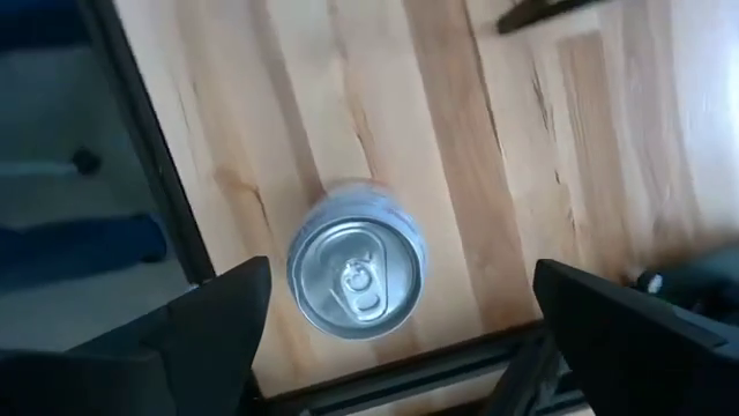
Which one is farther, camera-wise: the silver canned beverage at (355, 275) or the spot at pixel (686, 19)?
That's the spot at pixel (686, 19).
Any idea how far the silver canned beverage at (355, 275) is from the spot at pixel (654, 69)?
Roughly 270 mm in a straight line.
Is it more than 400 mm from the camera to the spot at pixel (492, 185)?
no
